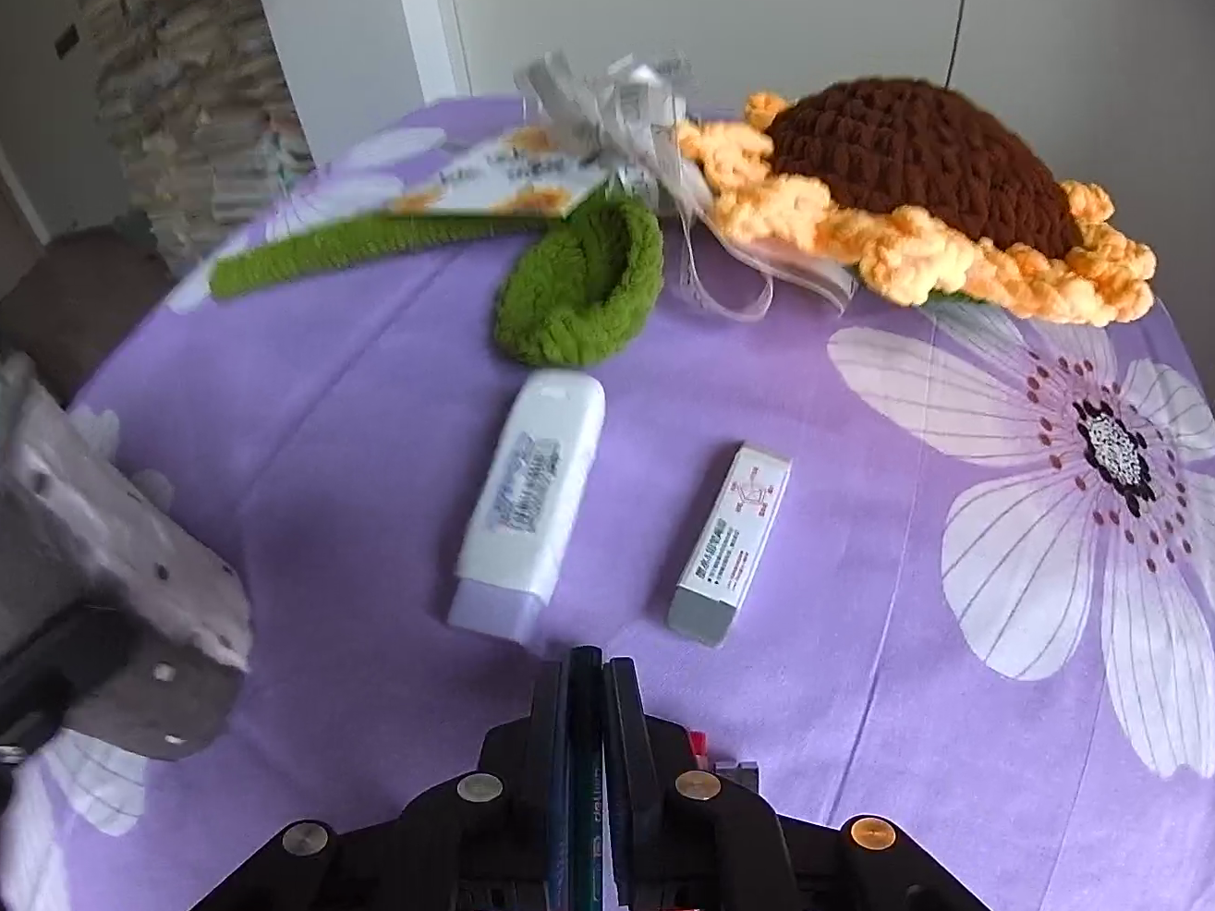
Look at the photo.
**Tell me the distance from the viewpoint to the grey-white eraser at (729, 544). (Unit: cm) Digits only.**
13.9

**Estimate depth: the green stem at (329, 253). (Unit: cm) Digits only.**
22.1

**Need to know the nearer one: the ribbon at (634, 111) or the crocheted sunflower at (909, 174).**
crocheted sunflower

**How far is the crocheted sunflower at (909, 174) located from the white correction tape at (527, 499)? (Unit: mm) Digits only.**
160

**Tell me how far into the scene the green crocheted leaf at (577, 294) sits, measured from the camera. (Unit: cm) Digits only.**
18.4

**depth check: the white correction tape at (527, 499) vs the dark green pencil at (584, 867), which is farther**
white correction tape

